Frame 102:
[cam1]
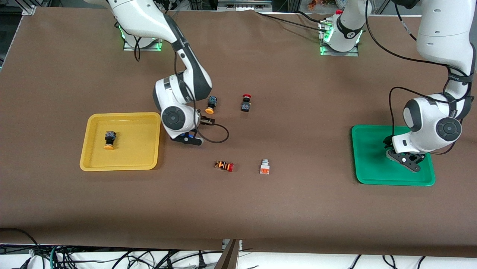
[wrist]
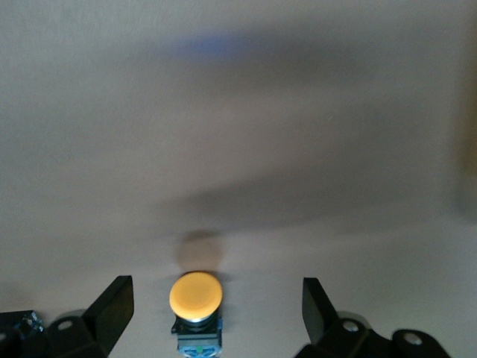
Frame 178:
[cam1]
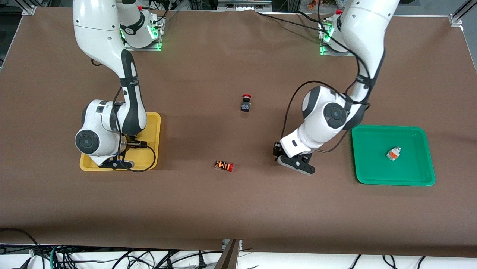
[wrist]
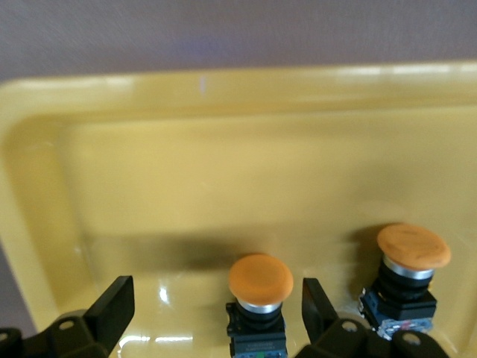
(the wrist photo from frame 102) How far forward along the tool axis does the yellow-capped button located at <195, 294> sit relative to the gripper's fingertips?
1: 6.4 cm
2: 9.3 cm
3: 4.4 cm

3

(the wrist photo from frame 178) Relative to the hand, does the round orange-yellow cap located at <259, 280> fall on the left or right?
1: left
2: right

2

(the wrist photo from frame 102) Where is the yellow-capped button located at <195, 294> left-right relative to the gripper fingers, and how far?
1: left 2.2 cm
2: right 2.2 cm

1

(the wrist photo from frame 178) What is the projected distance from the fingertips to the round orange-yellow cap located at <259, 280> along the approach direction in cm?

0.6 cm

